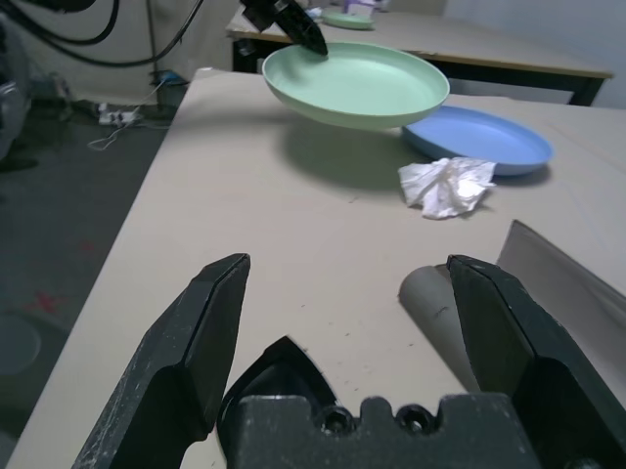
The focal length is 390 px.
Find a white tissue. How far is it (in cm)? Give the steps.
Position in the image: (448, 186)
Endpoints: (445, 159), (455, 215)
Size in the image = √((455 − 445)² + (215 − 159)²) = 57 px
Actual size ≈ 5.4 cm
Depth = focal length × actual size / size in the image = 390 × 5.4 / 57 = 36.9 cm
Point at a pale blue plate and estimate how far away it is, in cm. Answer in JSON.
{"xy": [453, 132], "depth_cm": 53.0}
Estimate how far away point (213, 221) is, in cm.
29.5
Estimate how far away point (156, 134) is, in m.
2.087
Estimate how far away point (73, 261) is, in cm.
123.3
